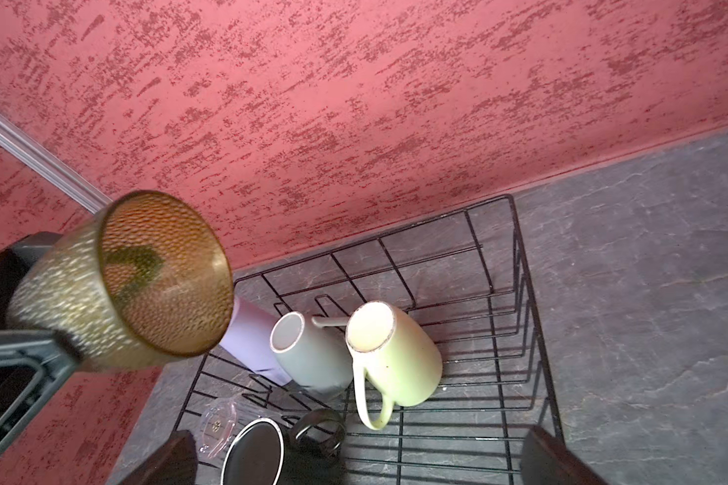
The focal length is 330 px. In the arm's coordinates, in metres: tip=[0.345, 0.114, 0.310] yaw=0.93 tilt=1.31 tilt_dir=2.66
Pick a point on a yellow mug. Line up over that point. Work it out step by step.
Yellow mug: pixel (394, 352)
Where the gripper would land: below the image
Offset right in the image ≈ -0.063 m
Offset up in the image ≈ 0.141 m
Image right, in the arm's axes = (cos(yaw), sin(yaw)) = (cos(0.93), sin(0.93)) = (0.598, 0.802)
Image up, in the arm's axes = (-sin(yaw), cos(yaw)) = (-0.802, 0.598)
Move = offset right · image right + offset up · image up = -0.063 · (0.598, 0.802) + 0.141 · (-0.802, 0.598) = (-0.151, 0.034) m
New position = tip + move = (0.345, 0.114) + (-0.151, 0.034) = (0.194, 0.148) m
Length of the move = √((-0.151)² + 0.034²) = 0.155 m
Lined up to begin with (within 0.02 m)? 0.155 ≥ 0.02, so no
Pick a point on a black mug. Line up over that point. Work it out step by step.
Black mug: pixel (282, 469)
Where the gripper would land: below the image
Offset right in the image ≈ -0.184 m
Offset up in the image ≈ 0.062 m
Image right, in the arm's axes = (cos(yaw), sin(yaw)) = (cos(0.93), sin(0.93)) = (0.598, 0.802)
Image up, in the arm's axes = (-sin(yaw), cos(yaw)) = (-0.802, 0.598)
Move = offset right · image right + offset up · image up = -0.184 · (0.598, 0.802) + 0.062 · (-0.802, 0.598) = (-0.160, -0.110) m
New position = tip + move = (0.345, 0.114) + (-0.160, -0.110) = (0.185, 0.004) m
Length of the move = √((-0.160)² + (-0.110)²) = 0.194 m
Lined up to begin with (within 0.02 m)? 0.194 ≥ 0.02, so no
